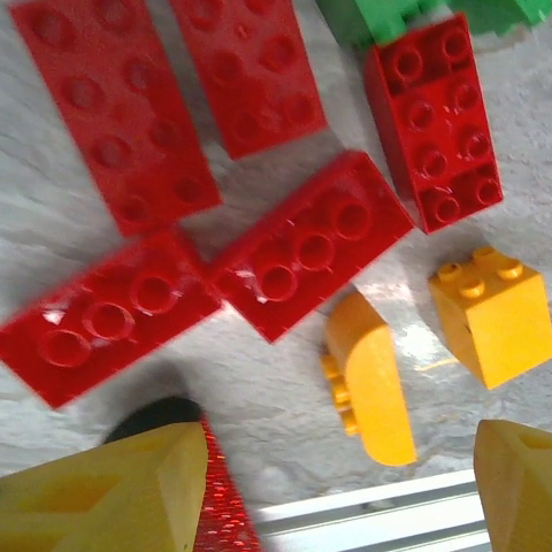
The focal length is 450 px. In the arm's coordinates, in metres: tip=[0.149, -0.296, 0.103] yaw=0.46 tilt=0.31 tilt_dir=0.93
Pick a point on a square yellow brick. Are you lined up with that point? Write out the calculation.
Square yellow brick: at (489, 298)
Where the gripper would land: (286, 324)
Error right in the picture ≈ 0.071 m
Error up in the picture ≈ 0.006 m
Picture right, in the arm's axes = (cos(yaw), sin(yaw)) = (cos(0.46), sin(0.46)) = (0.896, 0.444)
Picture up, in the arm's axes = (-sin(yaw), cos(yaw)) = (-0.444, 0.896)
Move = error right · picture right + error up · picture up = 0.071 · (0.896, 0.444) + 0.006 · (-0.444, 0.896) = (0.061, 0.037) m
Goal = tip + move = (0.149, -0.296) + (0.061, 0.037) = (0.210, -0.259) m
Length of the move = √(0.061² + 0.037²) = 0.071 m
Lined up (within 0.02 m)? 0.071 ≥ 0.02, so no
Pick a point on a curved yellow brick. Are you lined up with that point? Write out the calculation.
Curved yellow brick: at (361, 368)
Where the gripper would land: (286, 324)
Error right in the picture ≈ 0.024 m
Error up in the picture ≈ -0.015 m
Picture right, in the arm's axes = (cos(yaw), sin(yaw)) = (cos(0.46), sin(0.46)) = (0.896, 0.444)
Picture up, in the arm's axes = (-sin(yaw), cos(yaw)) = (-0.444, 0.896)
Move = error right · picture right + error up · picture up = 0.024 · (0.896, 0.444) + (-0.015) · (-0.444, 0.896) = (0.028, -0.003) m
Goal = tip + move = (0.149, -0.296) + (0.028, -0.003) = (0.177, -0.299) m
Length of the move = √(0.028² + (-0.003)²) = 0.028 m
Lined up (within 0.02 m)? 0.028 ≥ 0.02, so no
